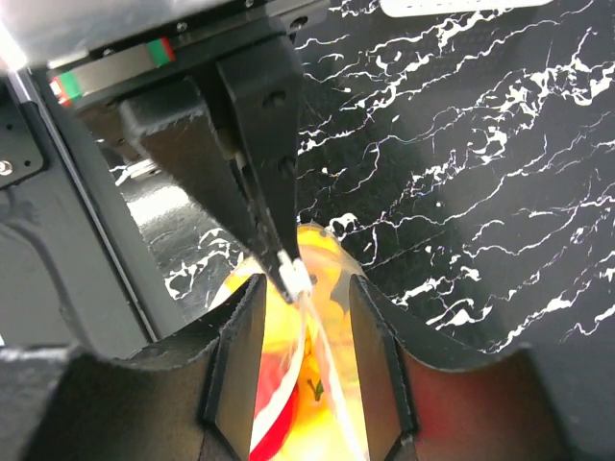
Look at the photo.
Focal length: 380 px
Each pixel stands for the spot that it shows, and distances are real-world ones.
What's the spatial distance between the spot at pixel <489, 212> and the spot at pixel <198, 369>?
approximately 40.2 cm
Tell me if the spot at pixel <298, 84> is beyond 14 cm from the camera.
no
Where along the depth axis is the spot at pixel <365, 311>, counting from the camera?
approximately 11.1 cm
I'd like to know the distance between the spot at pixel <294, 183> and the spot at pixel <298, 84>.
approximately 4.4 cm
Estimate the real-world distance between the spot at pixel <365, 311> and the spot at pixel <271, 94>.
approximately 6.8 cm
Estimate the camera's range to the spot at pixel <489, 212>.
approximately 40.2 cm
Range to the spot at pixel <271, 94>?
approximately 10.7 cm
